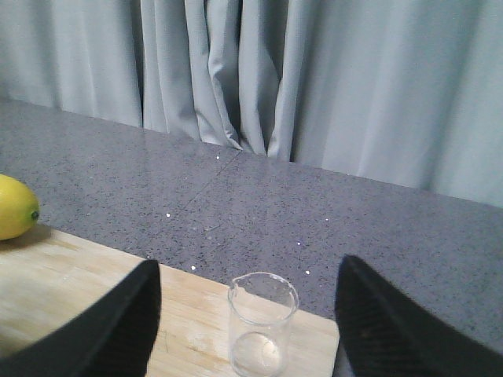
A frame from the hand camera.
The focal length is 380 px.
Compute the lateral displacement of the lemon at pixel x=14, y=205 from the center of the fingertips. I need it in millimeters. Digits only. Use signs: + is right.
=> -218
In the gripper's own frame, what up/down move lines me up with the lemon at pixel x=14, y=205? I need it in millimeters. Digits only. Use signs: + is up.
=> -77
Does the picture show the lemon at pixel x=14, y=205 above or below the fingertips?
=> above
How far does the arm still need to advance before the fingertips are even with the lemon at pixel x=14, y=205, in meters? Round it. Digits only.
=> 0.23
